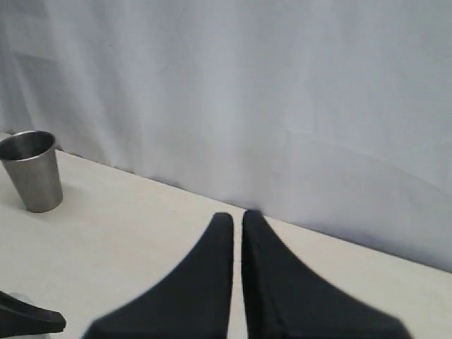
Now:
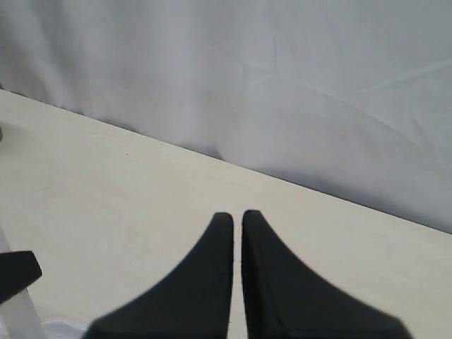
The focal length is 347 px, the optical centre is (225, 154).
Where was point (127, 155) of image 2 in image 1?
[175, 211]
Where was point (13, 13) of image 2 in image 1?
[76, 88]
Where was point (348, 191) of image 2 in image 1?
[393, 247]
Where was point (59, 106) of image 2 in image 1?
[113, 166]
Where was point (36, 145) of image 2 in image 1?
[94, 205]
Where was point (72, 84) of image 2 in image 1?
[125, 146]
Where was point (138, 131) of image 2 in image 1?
[183, 188]
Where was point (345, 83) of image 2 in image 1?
[383, 145]
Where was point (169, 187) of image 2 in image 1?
hidden
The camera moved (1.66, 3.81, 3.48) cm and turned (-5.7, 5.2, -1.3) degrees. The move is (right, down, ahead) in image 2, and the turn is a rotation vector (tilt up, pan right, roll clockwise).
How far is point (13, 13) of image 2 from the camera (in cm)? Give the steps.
Same point in image 1: (76, 88)
Lens distortion: small
Without the rotation = (76, 88) rotated by (5.7, -5.2, 1.3) degrees = (35, 43)
Disparity in y = 43 - 13 = 30 px
Pixels from centre = 43 - 154 = -111 px
Depth = (focal length * move down - pixels from centre * move ahead) / disparity = (347 * 3.81 - (-111) * 3.48) / 30 = (1322.07 - (-386.28)) / 30 = 1708.35 / 30 = 56.9 cm
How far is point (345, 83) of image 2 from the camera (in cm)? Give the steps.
Same point in image 1: (383, 145)
Lens distortion: small
Without the rotation = (383, 145) rotated by (5.7, -5.2, 1.3) degrees = (348, 114)
Disparity in y = 114 - 83 = 31 px
Pixels from centre = 114 - 154 = -40 px
Depth = (focal length * move down - pixels from centre * move ahead) / disparity = (347 * 3.81 - (-40) * 3.48) / 31 = (1322.07 - (-139.2)) / 31 = 1461.27 / 31 = 47.1 cm
